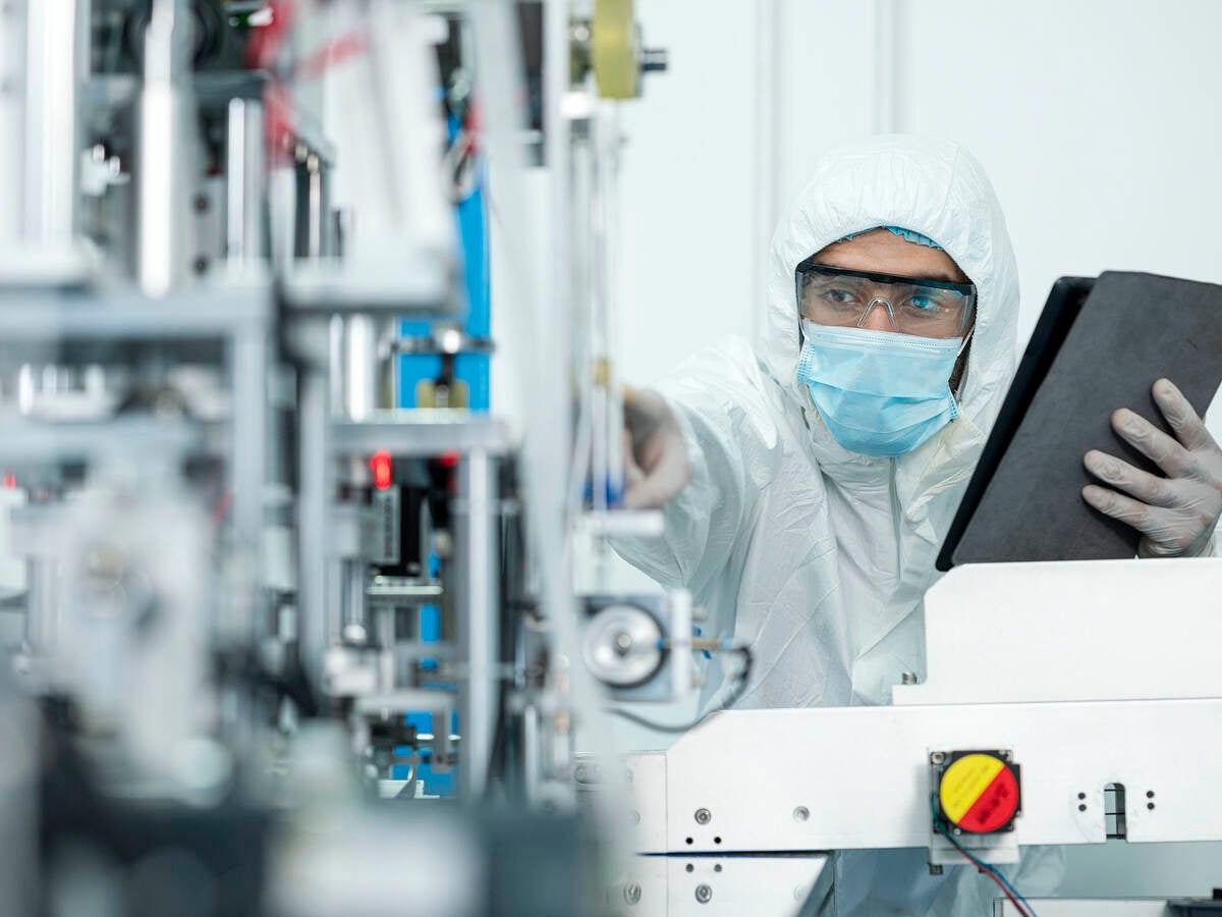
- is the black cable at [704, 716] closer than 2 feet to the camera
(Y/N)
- N
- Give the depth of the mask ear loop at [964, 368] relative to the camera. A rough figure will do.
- 6 feet
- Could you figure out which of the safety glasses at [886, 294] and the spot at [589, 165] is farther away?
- The safety glasses at [886, 294]
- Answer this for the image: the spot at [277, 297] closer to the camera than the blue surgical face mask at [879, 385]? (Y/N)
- Y
